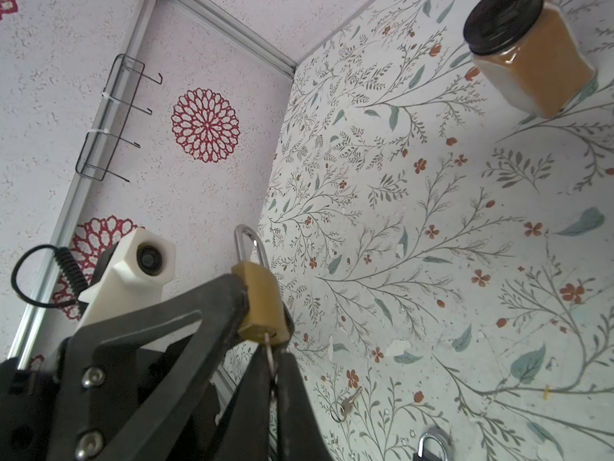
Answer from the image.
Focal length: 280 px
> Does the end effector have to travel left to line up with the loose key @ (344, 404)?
No
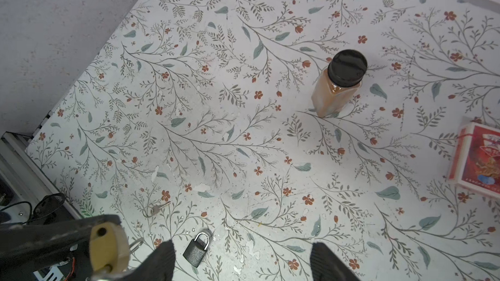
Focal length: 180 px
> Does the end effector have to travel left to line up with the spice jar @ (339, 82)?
No
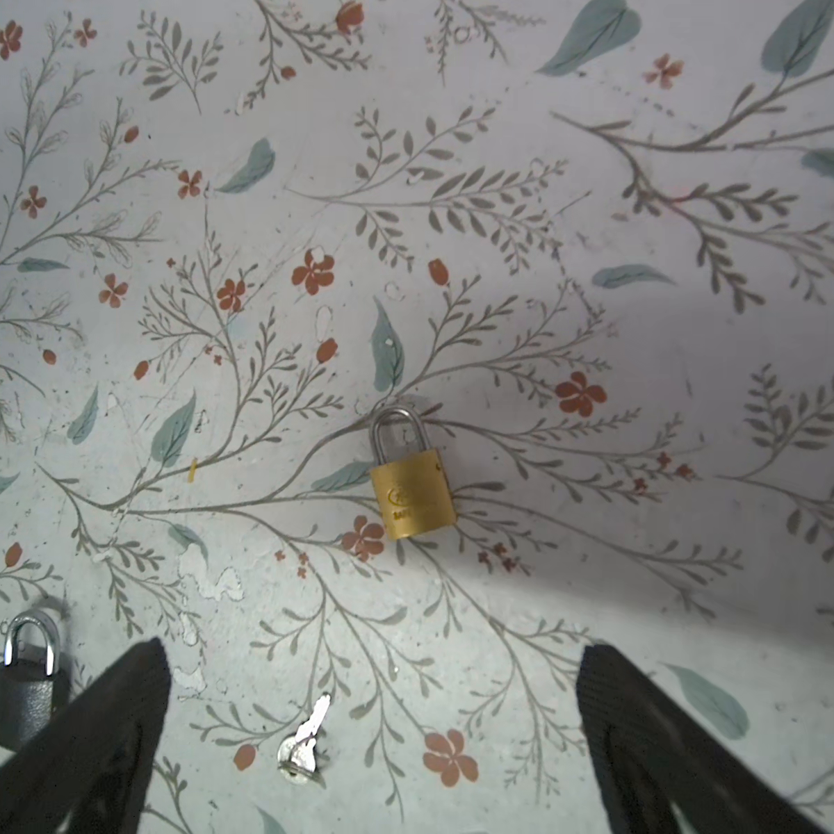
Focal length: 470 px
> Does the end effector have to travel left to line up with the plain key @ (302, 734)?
Yes
